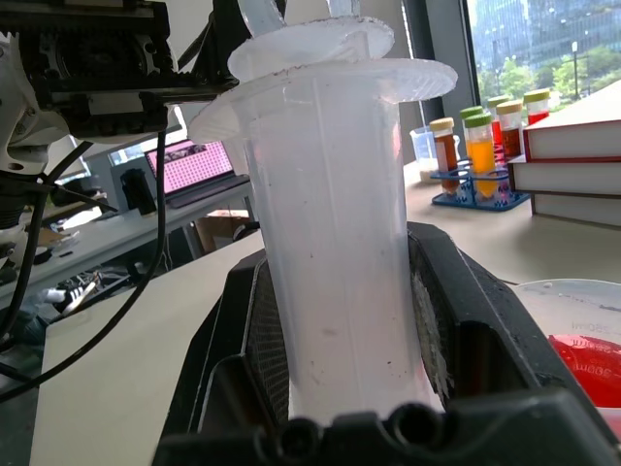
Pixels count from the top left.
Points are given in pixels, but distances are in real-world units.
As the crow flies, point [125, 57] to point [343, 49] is 113 mm.
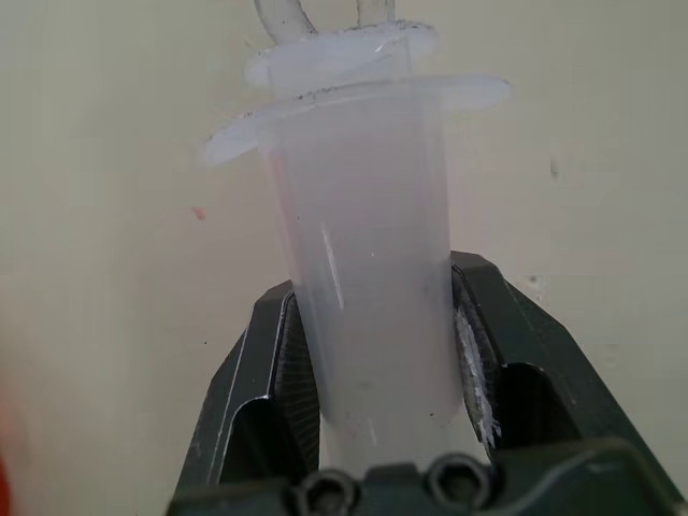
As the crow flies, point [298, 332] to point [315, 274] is 11 mm.
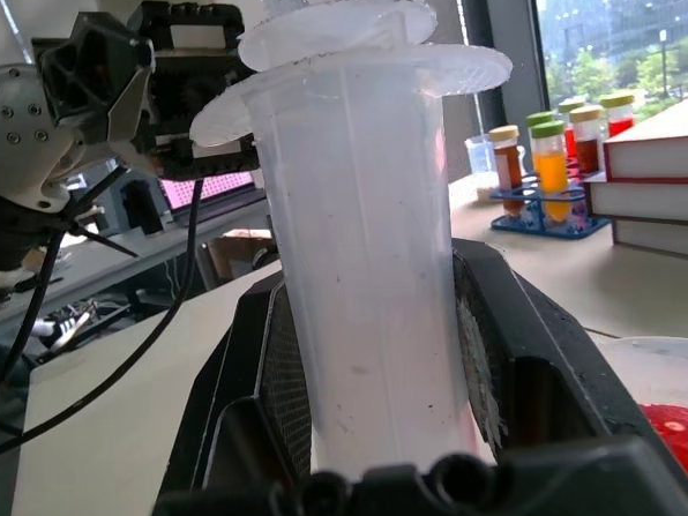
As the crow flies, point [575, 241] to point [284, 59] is 516 mm.
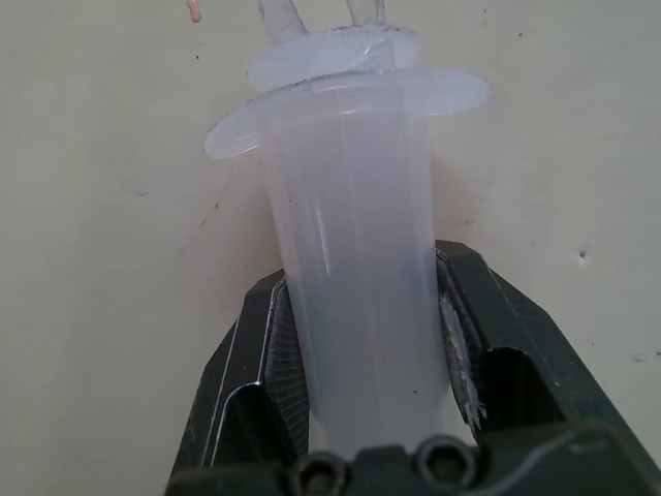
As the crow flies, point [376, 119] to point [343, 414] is 58 mm.
